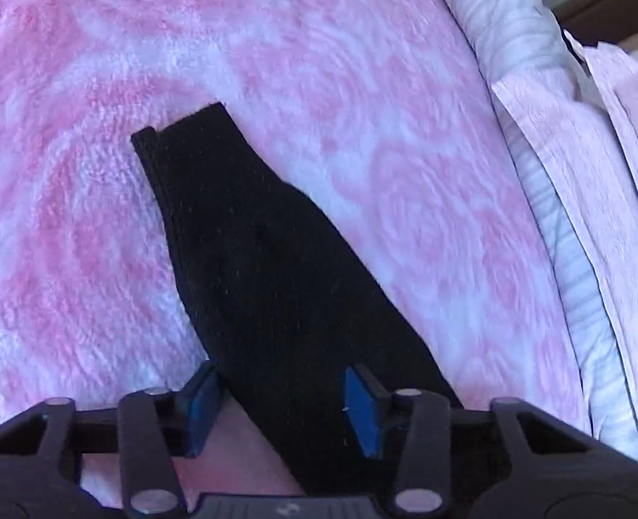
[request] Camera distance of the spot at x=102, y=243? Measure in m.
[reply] 0.154
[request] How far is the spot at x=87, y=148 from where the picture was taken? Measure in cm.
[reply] 16.3
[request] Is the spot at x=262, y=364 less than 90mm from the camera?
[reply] no
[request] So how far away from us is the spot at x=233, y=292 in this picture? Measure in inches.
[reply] 6.8
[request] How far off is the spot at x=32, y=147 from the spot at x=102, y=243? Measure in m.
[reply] 0.051
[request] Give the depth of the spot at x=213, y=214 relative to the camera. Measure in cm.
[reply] 17.9
